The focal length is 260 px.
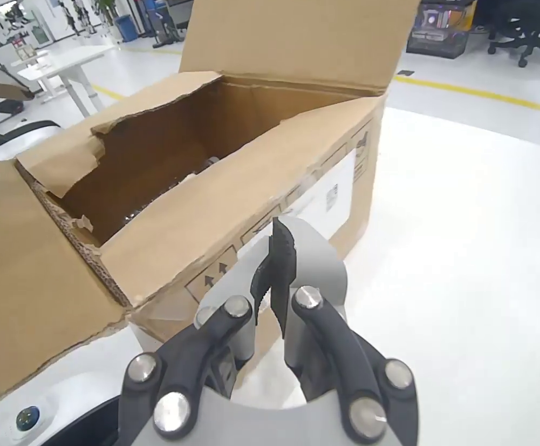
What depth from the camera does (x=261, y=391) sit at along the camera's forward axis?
0.718 ft

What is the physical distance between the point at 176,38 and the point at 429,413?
5.993 m

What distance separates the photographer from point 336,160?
18.5 centimetres

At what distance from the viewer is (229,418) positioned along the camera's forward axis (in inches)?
2.11

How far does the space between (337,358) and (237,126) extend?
1.097 feet

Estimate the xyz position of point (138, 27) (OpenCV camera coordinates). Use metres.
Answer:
(-2.711, -3.985, 5.363)

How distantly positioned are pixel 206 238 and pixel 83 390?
0.616 m

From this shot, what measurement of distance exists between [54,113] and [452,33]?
4.135 m

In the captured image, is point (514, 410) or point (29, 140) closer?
point (514, 410)

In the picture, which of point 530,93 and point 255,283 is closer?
point 255,283

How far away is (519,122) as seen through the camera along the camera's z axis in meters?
1.429

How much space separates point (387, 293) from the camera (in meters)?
0.259

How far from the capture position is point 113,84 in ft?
11.416

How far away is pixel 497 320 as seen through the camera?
21.9 cm

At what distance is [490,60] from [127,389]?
3.086m

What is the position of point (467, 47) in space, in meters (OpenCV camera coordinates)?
(1.826, -1.628, 2.311)

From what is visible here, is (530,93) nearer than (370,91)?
No

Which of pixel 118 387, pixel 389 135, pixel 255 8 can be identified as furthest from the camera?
pixel 118 387

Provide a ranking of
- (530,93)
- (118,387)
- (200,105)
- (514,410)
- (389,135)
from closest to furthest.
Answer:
(514,410) → (200,105) → (389,135) → (118,387) → (530,93)

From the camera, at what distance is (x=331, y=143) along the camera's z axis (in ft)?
0.573

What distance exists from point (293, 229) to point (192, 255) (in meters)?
0.055

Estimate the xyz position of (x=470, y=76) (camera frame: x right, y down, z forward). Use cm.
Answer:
(151.8, -112.0, 191.0)

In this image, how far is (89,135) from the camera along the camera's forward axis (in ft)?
0.857
